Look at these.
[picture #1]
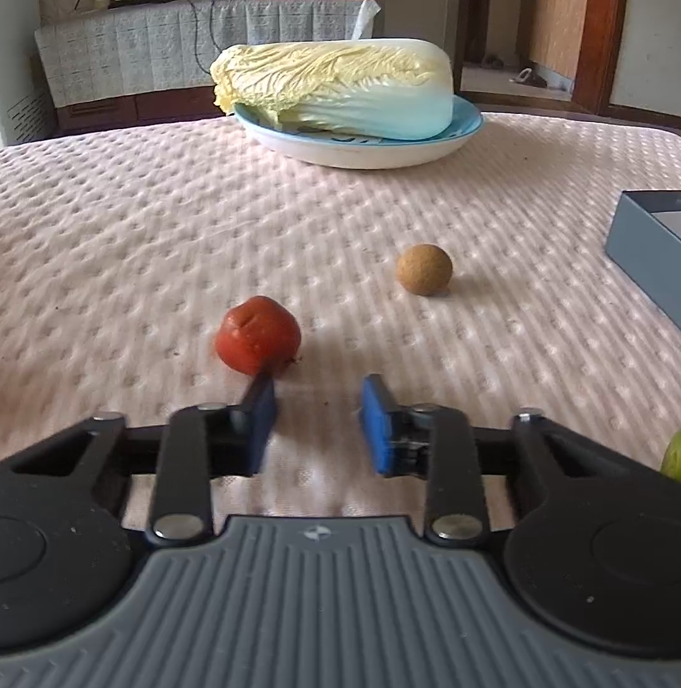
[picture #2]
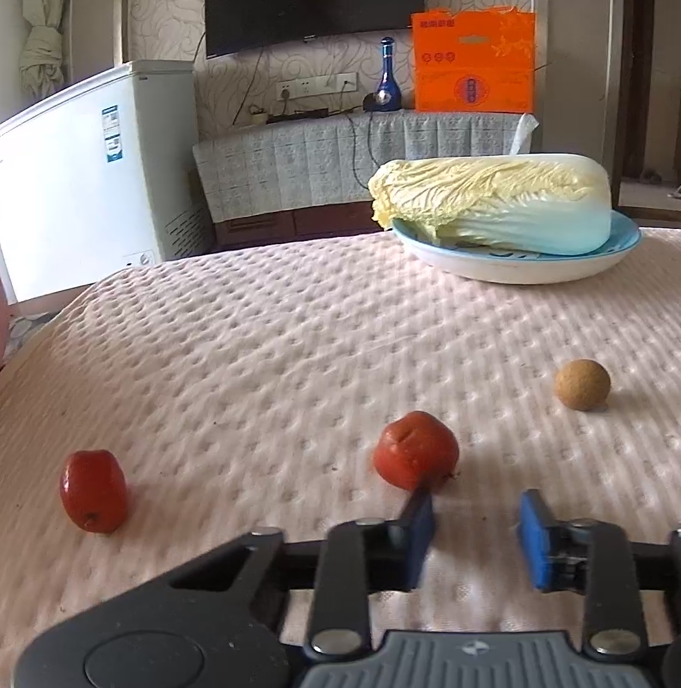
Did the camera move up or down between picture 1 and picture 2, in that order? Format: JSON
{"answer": "up"}
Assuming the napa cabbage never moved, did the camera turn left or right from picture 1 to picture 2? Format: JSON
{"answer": "left"}
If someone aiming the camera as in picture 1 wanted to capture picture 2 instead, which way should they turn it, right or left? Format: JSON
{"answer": "left"}
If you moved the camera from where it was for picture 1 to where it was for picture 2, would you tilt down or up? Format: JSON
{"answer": "up"}
